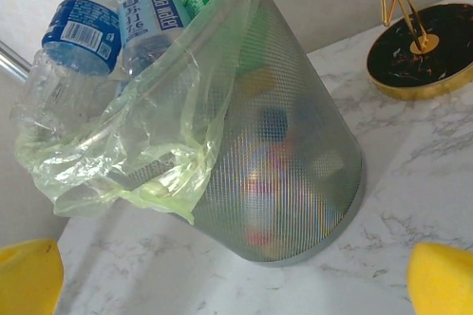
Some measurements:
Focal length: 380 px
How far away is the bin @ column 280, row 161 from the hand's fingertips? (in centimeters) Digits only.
23.0

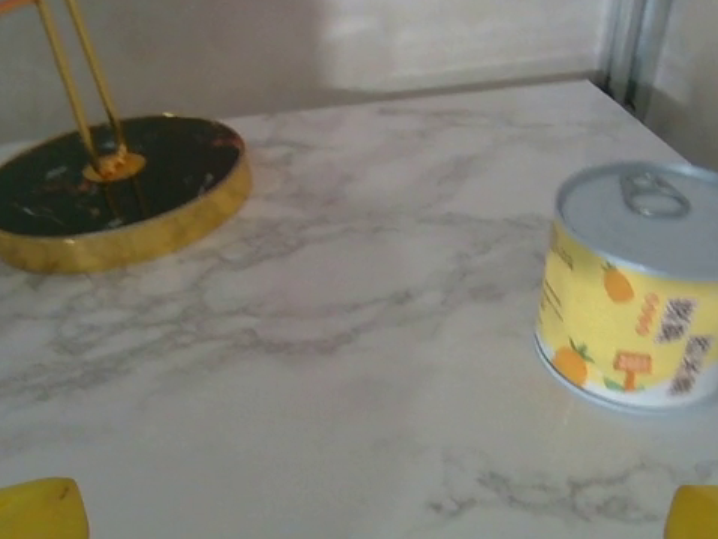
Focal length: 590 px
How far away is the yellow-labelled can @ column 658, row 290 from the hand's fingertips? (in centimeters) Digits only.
12.7

